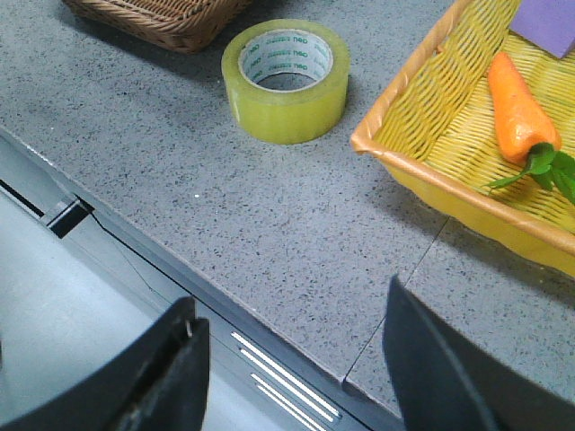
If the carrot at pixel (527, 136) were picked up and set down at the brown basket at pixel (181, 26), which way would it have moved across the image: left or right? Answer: left
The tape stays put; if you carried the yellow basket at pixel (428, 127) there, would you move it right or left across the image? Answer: left
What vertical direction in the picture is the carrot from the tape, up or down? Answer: down
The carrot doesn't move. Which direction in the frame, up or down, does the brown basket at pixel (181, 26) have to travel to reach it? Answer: down
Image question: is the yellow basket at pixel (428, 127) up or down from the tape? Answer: down
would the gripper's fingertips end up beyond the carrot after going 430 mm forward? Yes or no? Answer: Yes.
